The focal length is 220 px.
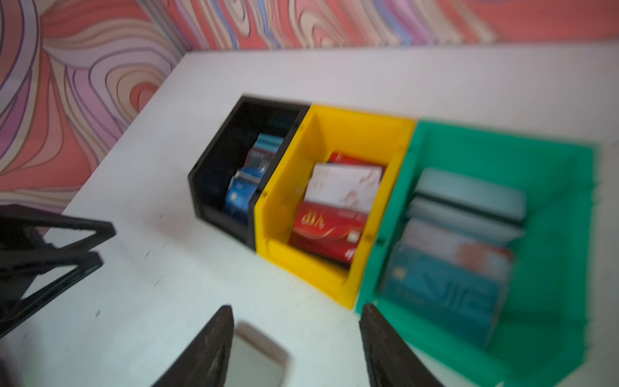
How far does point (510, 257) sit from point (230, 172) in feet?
1.11

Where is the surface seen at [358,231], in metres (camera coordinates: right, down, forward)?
(0.068, 0.040, 0.244)

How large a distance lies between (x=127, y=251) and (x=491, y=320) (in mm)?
498

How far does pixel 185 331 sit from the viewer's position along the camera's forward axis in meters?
0.28

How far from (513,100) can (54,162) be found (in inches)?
34.70

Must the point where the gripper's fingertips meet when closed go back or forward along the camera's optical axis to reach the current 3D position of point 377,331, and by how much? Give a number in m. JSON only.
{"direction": "back", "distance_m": 0.019}

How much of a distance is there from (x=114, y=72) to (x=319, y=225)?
0.67 meters

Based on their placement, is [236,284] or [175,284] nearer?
[236,284]

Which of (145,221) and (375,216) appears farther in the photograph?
(145,221)

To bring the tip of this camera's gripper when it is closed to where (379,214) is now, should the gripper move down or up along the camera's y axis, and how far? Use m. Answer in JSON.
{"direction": "up", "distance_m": 0.033}

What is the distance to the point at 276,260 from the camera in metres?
0.24

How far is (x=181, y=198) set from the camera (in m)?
0.39

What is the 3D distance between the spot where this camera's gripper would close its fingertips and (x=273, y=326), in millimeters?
182

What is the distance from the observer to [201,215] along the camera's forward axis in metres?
0.31

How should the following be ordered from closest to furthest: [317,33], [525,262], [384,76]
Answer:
[525,262]
[384,76]
[317,33]

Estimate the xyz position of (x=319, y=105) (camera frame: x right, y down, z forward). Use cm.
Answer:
(2.5, -9.8, 26.0)

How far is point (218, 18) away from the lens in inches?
21.31

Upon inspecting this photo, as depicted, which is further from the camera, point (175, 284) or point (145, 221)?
point (145, 221)

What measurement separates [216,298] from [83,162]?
55.1 centimetres

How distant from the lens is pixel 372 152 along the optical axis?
27.3cm

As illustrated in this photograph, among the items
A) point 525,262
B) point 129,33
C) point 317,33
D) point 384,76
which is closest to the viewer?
point 525,262

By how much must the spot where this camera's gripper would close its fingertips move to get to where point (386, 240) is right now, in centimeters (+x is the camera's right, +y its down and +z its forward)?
(7.2, -1.5, 7.9)

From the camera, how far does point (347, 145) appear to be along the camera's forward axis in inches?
11.28

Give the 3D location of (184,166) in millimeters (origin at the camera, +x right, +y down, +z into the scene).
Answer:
(-223, -49, 425)

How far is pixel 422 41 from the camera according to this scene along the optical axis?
0.38 metres

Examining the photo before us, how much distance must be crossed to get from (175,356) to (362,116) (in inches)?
13.83

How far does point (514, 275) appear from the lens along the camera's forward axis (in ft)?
0.61
